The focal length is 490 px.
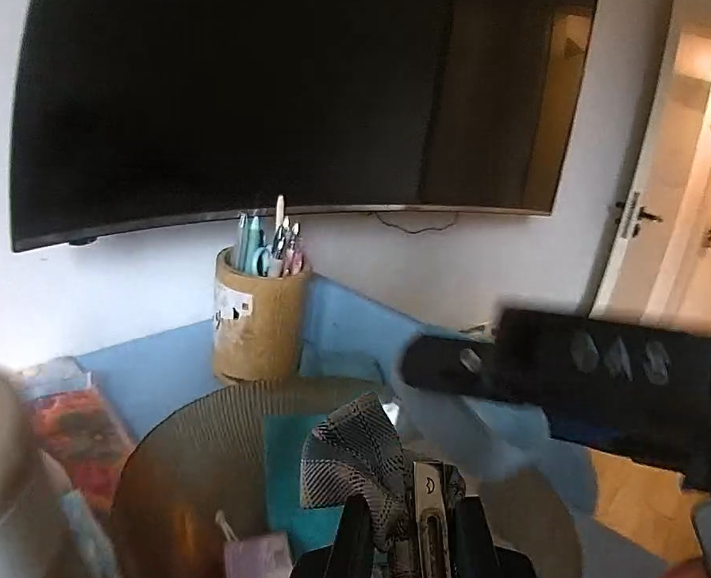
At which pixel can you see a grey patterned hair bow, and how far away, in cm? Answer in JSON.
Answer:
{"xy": [355, 448], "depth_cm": 12.6}

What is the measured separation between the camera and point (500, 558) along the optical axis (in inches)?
3.28

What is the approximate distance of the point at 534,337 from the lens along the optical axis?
0.103 m

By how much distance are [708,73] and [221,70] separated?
2211 mm

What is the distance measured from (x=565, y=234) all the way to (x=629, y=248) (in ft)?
1.345

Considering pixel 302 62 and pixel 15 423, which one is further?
pixel 302 62

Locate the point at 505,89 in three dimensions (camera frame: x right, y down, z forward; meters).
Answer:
(0.225, -0.328, 0.709)

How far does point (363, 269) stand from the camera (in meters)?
0.799

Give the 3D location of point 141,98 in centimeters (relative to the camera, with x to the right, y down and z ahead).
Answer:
(-17.7, -16.4, 35.6)

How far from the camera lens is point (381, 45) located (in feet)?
1.684

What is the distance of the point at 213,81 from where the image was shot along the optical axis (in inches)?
15.57

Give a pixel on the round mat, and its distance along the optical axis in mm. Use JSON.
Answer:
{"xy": [202, 460], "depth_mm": 302}

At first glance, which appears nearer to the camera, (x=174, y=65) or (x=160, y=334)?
(x=174, y=65)

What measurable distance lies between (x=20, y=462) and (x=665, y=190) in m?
2.066

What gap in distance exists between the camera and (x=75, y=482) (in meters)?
0.305

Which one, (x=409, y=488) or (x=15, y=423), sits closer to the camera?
(x=15, y=423)

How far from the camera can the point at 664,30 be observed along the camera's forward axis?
1323 mm

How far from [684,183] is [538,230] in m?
1.270

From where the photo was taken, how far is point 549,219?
122.6 centimetres
